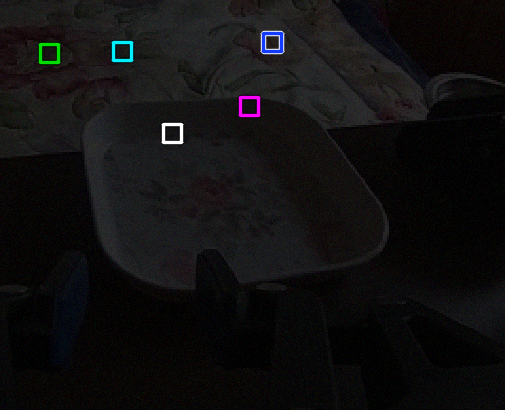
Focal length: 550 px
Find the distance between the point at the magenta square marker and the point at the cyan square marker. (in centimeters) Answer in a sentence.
Measured point to point, the point at the magenta square marker and the point at the cyan square marker are 71.1 centimeters apart.
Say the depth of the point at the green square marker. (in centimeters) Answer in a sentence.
The photo places the point at the green square marker at a depth of 92.7 centimeters.
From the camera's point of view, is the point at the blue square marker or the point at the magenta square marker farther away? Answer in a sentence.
Comparing how far the point at the magenta square marker and the point at the blue square marker are from the camera, the farther is the point at the blue square marker.
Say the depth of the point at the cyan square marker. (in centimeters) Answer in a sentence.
The camera is separated from the point at the cyan square marker by 98.7 centimeters.
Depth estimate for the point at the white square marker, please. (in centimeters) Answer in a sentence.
Measured from the camera, the point at the white square marker is 33.8 centimeters away.
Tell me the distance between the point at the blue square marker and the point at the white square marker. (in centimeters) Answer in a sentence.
A string stretched from the point at the blue square marker to the point at the white square marker would measure 83.4 centimeters.
